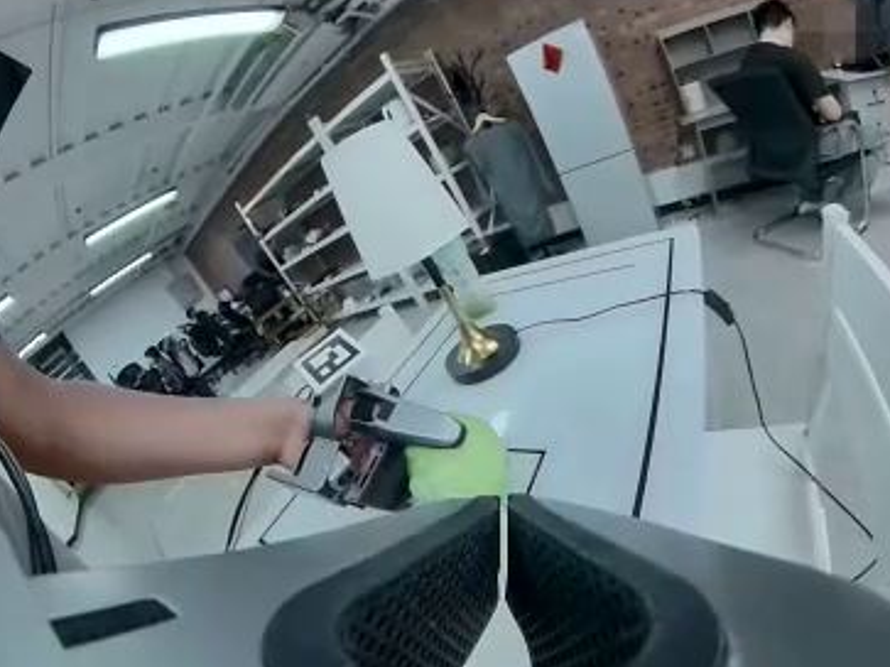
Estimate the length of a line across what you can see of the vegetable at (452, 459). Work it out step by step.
Actual span ≈ 8.4 cm
Edges: (407, 458), (508, 461)
Span in the image = √((508 − 407)² + (461 − 458)²) = 101 px
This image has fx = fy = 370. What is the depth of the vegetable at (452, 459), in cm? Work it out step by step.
Distance from the camera = focal length × actual span ÷ span in the image = 370 × 8.4 ÷ 101 = 30.8 cm
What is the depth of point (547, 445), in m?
0.39
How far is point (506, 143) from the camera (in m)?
2.47
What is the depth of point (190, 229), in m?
5.08
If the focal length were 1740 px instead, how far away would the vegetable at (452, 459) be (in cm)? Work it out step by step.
Distance from the camera = focal length × actual span ÷ span in the image = 1740 × 8.4 ÷ 101 = 144.7 cm
